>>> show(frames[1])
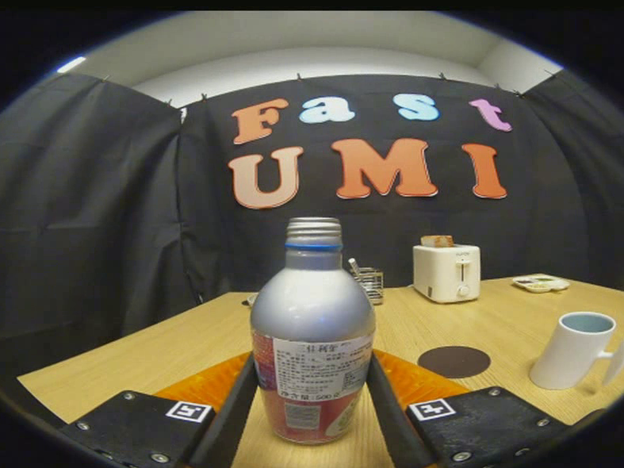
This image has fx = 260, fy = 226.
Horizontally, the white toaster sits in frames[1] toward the right.
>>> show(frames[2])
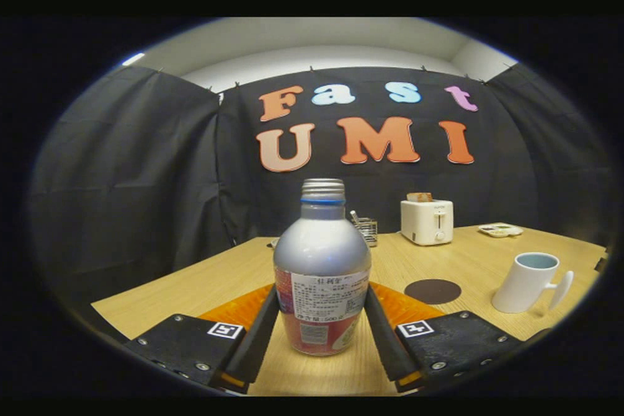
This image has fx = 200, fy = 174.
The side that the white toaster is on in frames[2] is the right.
